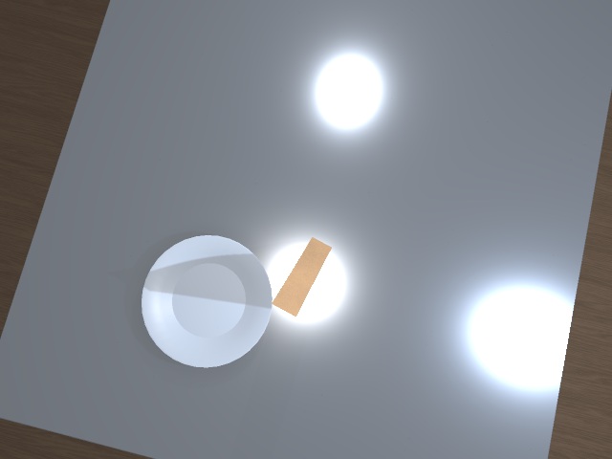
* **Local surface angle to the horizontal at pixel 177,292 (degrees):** 2
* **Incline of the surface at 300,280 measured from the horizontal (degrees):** 51
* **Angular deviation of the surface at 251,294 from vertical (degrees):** 71
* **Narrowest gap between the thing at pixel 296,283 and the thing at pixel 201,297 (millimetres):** 9
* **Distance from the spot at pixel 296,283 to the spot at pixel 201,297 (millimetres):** 208
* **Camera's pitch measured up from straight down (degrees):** 7
